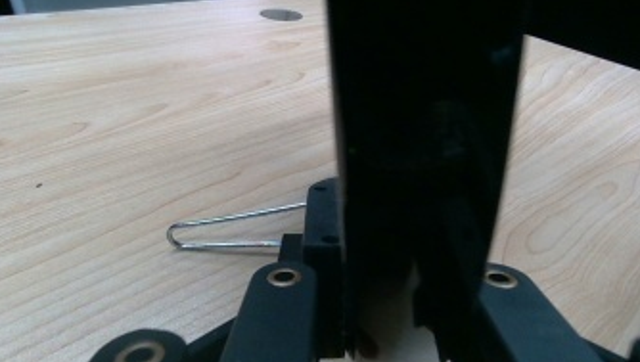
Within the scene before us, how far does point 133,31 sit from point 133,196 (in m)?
0.251

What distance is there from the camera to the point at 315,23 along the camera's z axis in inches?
18.43

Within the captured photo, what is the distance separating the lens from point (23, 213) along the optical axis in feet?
0.604

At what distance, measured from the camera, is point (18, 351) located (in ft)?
0.438

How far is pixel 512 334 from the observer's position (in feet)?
0.197

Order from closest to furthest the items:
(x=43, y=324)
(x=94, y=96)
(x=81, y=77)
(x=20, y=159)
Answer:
1. (x=43, y=324)
2. (x=20, y=159)
3. (x=94, y=96)
4. (x=81, y=77)

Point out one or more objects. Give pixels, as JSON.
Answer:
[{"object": "bent wire clip", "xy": [225, 230]}]

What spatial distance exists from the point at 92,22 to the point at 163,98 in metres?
0.183

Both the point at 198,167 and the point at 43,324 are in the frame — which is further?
the point at 198,167

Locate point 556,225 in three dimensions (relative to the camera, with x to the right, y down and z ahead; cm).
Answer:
(12.4, 2.3, 21.4)

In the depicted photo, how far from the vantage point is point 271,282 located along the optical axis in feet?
0.245

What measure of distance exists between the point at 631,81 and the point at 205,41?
42.3 centimetres

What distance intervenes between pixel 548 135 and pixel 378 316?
0.286m

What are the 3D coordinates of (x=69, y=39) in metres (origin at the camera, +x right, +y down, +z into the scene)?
(-0.212, -0.120, 0.357)

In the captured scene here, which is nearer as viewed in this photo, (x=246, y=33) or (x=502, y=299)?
(x=502, y=299)

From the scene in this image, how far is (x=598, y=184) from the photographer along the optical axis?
25.0 centimetres

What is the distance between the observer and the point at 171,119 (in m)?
0.263

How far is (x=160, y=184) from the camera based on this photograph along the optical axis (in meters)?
0.210
